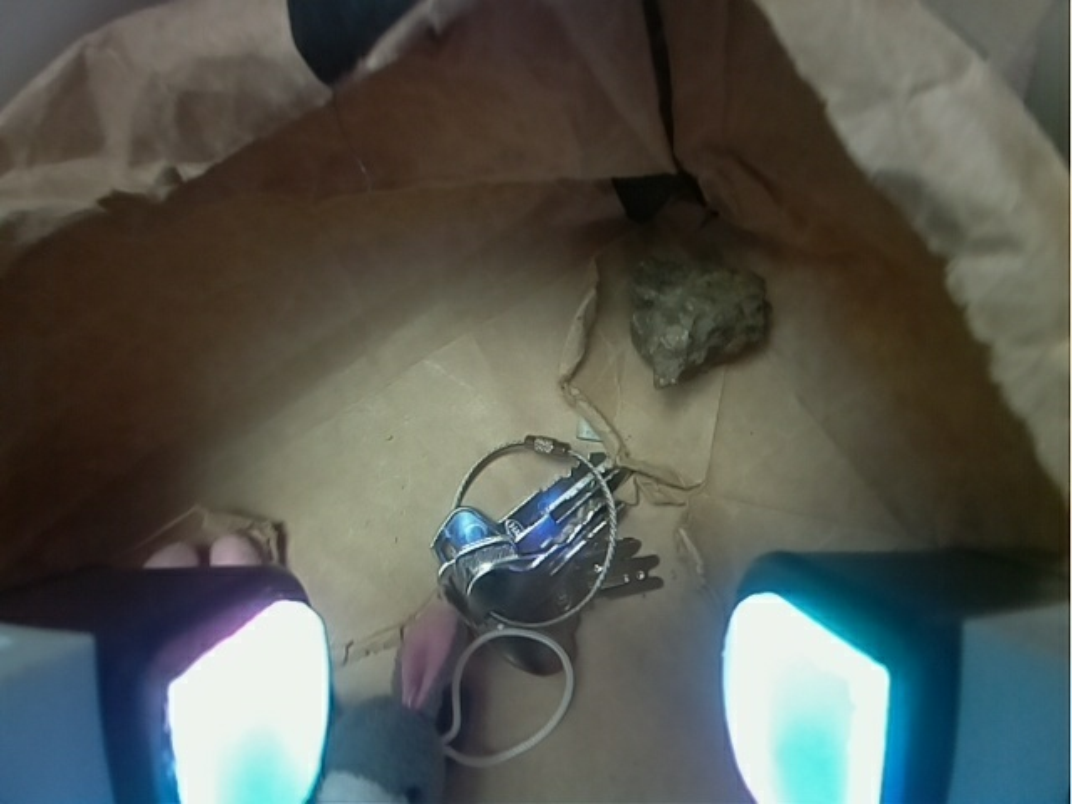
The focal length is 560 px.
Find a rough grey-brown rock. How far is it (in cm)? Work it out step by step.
Position in the image: (699, 314)
Edges: (630, 332), (757, 274)
Apparent size = √((757 - 630)² + (332 - 274)²) = 140 px
Real size ≈ 3.4 cm
Depth = focal length · real size / apparent size = 560 · 3.4 / 140 = 13.6 cm
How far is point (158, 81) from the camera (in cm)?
7.5
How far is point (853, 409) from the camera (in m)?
0.146
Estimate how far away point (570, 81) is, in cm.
7.7
